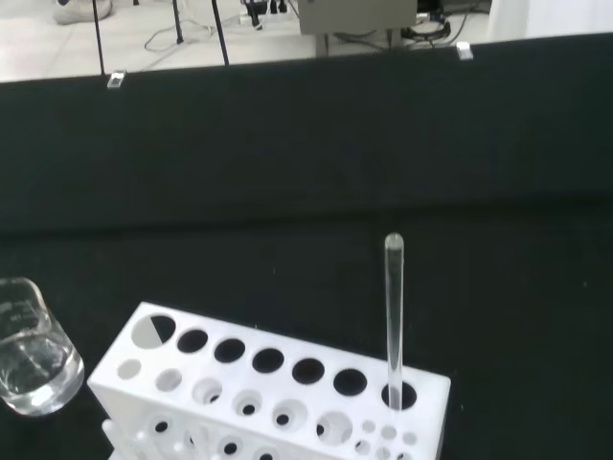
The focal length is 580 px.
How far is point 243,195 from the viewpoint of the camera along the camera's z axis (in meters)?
0.647

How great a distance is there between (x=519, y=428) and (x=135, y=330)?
28.8 cm

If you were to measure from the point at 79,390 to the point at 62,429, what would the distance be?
1.34 inches

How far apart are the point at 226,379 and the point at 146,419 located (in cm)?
10.8

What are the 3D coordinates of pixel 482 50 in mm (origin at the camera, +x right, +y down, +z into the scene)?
(242, -254, 827)

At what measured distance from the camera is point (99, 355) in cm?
50.9

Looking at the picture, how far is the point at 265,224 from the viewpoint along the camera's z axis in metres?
0.609

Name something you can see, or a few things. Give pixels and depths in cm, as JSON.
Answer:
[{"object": "rod", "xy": [393, 311], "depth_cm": 27.1}]

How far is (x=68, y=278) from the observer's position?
1.894 feet

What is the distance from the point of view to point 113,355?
15.93 inches

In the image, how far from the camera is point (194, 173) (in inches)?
26.79

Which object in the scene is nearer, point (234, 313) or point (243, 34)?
point (234, 313)

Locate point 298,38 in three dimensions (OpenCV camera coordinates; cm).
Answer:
(-4.6, -80.4, 245.5)

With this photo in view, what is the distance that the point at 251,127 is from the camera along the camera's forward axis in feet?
2.421

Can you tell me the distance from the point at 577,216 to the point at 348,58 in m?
0.406

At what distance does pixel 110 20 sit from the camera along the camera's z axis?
2.732 metres

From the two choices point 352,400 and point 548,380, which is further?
point 548,380

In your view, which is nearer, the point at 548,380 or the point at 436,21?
the point at 548,380
